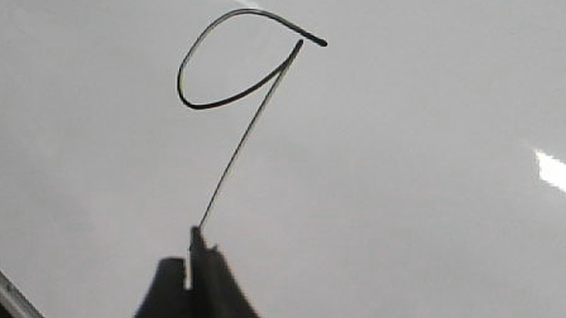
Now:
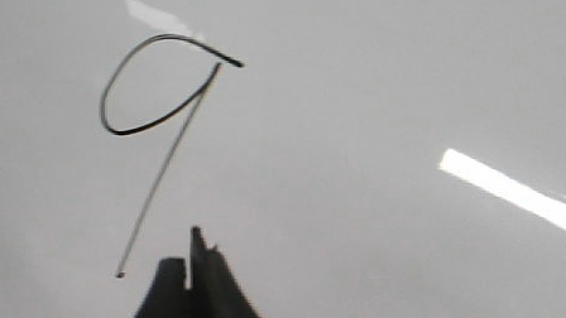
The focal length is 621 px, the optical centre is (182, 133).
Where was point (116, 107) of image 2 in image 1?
[193, 80]
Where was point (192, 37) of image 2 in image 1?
[273, 13]
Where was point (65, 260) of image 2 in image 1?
[136, 230]
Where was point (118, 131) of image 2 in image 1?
[194, 105]
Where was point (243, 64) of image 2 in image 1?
[325, 43]
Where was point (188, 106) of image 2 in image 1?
[268, 83]
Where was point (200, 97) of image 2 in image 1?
[280, 75]
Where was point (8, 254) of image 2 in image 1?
[81, 220]
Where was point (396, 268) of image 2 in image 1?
[481, 261]
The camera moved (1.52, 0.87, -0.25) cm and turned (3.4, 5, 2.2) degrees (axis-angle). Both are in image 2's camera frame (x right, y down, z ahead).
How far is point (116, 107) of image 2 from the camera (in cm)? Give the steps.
In image 1: (193, 80)
Lens distortion: small
Without the rotation = (193, 80) rotated by (-3.4, -5, -2.2) degrees = (137, 118)
Shift in x = 137 − 116 = 21 px
Pixels from centre = 137 − 182 = -45 px
Depth = (focal length × move right − pixels from centre × move ahead) ÷ shift = (621 × 1.52 − (-45) × (-0.25)) ÷ 21 = (943.92 − 11.25) ÷ 21 = 932.67 ÷ 21 = 44.4 cm
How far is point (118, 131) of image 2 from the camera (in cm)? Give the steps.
In image 1: (194, 105)
Lens distortion: small
Without the rotation = (194, 105) rotated by (-3.4, -5, -2.2) degrees = (139, 142)
Shift in x = 139 − 118 = 21 px
Pixels from centre = 139 − 182 = -43 px
Depth = (focal length × move right − pixels from centre × move ahead) ÷ shift = (621 × 1.52 − (-43) × (-0.25)) ÷ 21 = (943.92 − 10.75) ÷ 21 = 933.17 ÷ 21 = 44.4 cm
